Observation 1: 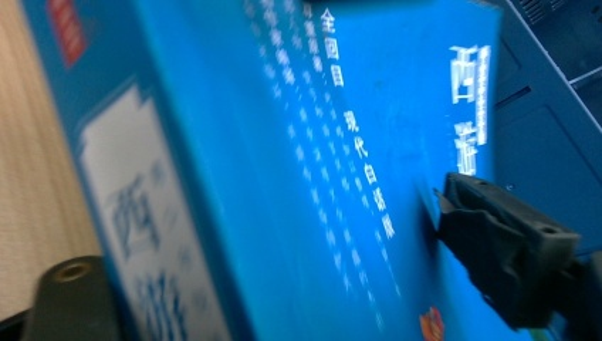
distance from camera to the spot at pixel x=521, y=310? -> Approx. 2.8 inches
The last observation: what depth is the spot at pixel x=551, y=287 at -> Approx. 2.7 inches
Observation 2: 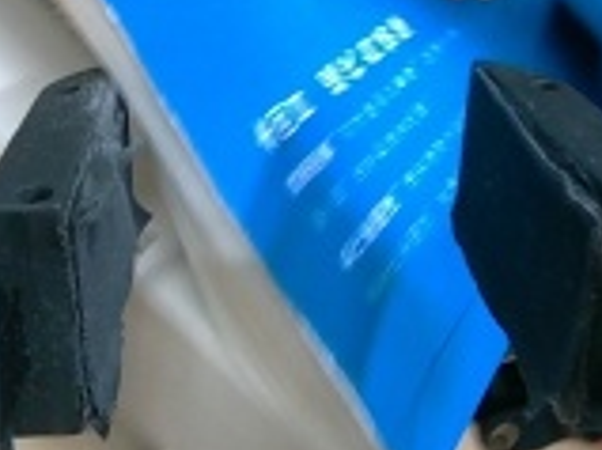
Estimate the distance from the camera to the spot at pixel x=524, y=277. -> Approx. 3.6 inches
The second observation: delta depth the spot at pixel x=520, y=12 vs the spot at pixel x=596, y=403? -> Approx. 4.6 inches
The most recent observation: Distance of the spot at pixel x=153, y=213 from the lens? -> Approx. 5.2 inches
